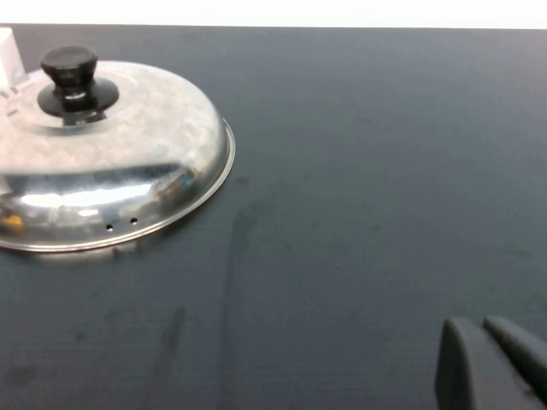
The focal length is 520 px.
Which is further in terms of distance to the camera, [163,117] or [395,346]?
[163,117]

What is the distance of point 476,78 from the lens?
541 mm

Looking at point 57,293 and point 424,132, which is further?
point 424,132

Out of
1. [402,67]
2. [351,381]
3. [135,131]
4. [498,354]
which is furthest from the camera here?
[402,67]

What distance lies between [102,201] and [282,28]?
384 millimetres

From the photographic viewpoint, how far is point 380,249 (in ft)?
1.112

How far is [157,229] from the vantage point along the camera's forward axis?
34.4 centimetres

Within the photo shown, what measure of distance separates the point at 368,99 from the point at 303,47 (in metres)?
0.131

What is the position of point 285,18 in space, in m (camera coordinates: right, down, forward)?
(0.017, -0.239, 0.630)

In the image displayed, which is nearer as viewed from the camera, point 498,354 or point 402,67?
point 498,354

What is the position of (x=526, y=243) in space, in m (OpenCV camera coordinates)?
(0.170, 0.018, 0.348)

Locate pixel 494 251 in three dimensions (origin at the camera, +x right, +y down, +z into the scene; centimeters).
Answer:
(14.5, 2.3, 34.1)

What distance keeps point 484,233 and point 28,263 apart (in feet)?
0.973

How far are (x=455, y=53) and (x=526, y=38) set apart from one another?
0.111m

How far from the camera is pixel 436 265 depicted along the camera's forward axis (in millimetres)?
330

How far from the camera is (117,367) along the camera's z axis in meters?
0.267

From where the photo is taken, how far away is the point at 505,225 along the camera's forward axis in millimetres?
362

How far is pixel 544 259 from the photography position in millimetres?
338

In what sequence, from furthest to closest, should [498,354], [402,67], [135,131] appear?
[402,67] > [135,131] > [498,354]

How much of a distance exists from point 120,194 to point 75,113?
74 millimetres

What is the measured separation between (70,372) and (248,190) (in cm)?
17.6

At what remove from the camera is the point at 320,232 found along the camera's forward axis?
349 millimetres

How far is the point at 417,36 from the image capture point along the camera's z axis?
618 mm
